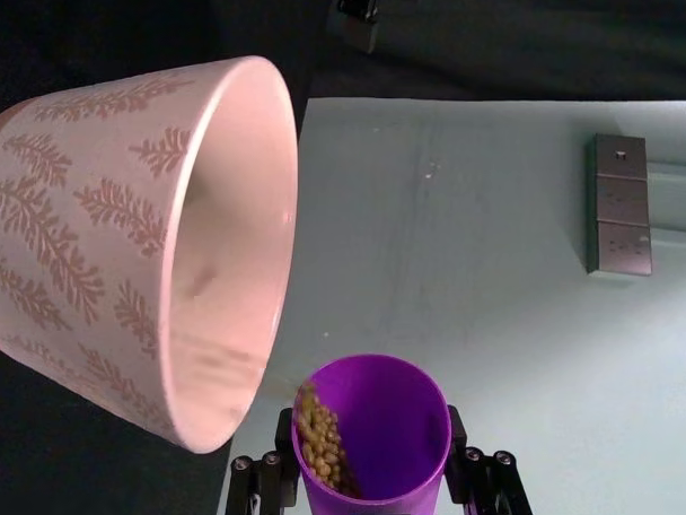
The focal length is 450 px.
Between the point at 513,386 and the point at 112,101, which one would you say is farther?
the point at 513,386

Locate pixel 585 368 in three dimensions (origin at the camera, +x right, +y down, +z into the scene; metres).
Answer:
(0.393, 0.181, 0.720)

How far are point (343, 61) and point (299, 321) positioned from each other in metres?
0.459

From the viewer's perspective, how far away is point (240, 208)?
209mm

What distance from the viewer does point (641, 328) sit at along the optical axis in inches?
29.01

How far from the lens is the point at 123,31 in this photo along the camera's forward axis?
0.602ft

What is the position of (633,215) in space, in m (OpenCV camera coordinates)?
(0.500, -0.073, 0.764)

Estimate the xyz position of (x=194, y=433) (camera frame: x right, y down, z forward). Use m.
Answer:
(-0.042, 0.049, 0.123)

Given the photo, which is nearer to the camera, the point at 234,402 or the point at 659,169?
the point at 234,402

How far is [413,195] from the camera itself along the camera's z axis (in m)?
0.823

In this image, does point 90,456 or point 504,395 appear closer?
point 90,456

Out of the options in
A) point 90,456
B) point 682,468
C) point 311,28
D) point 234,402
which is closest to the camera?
point 234,402

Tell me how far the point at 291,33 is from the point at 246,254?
317 millimetres

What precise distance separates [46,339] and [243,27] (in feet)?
0.913

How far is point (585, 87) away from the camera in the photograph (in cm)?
78.8

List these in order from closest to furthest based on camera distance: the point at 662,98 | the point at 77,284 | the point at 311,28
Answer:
the point at 77,284 < the point at 311,28 < the point at 662,98

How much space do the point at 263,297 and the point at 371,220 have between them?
24.03 inches

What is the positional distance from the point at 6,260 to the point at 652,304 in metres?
0.885

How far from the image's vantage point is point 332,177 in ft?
2.763

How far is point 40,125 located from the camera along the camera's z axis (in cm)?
11.6

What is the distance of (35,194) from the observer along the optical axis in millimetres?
107

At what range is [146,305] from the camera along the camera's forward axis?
0.311 ft

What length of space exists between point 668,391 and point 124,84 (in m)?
0.862
